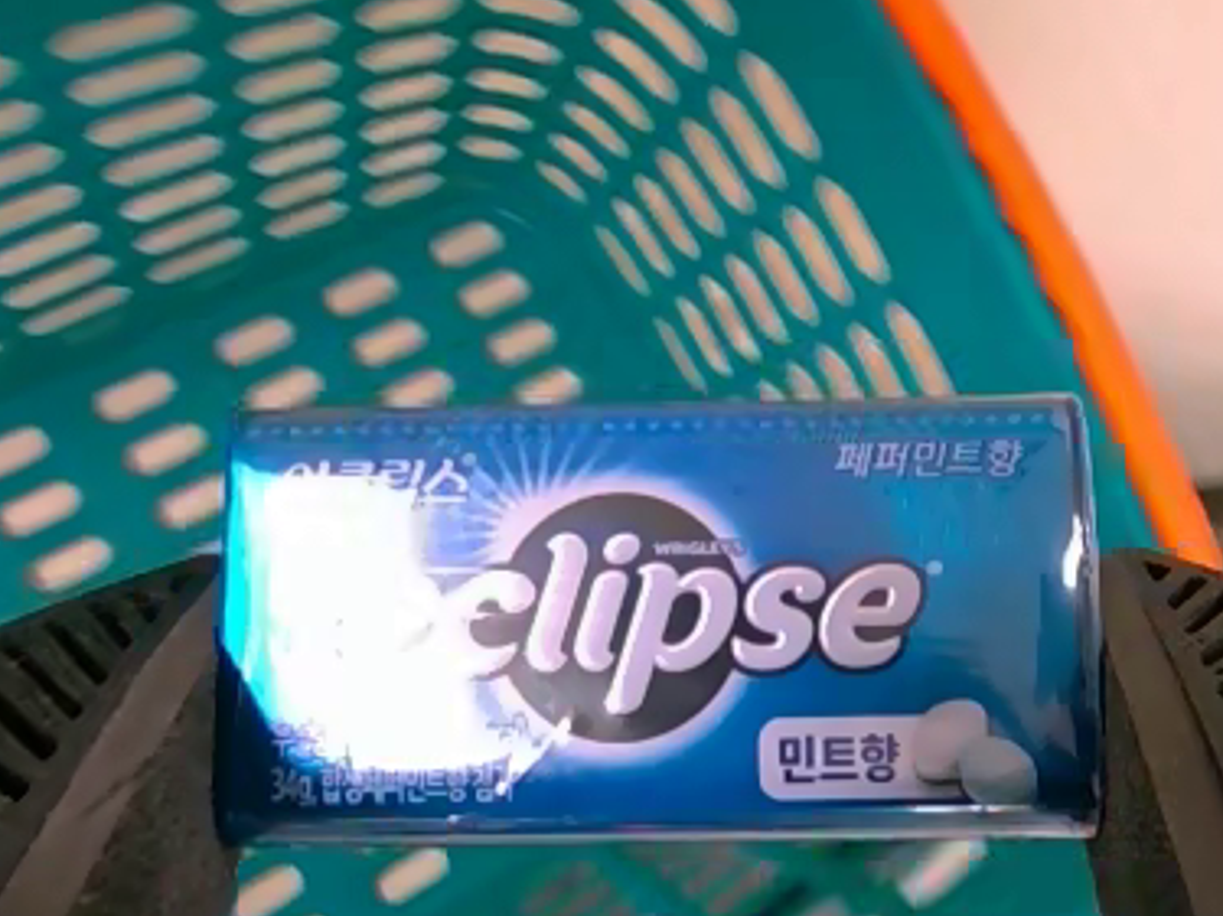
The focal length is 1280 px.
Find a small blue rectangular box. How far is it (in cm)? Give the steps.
Location: (699, 617)
Endpoints: (222, 622), (1096, 617)
Size in the image = sqrt((1096 - 222)**2 + (622 - 617)**2) = 874 px
Actual size ~ 7.3 cm
Distance = focal length * actual size / size in the image = 1280 * 7.3 / 874 = 10.7 cm
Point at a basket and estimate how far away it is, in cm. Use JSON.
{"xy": [422, 57], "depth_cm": 31.1}
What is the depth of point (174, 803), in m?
0.09
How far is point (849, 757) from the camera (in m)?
0.10
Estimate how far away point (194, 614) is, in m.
0.11
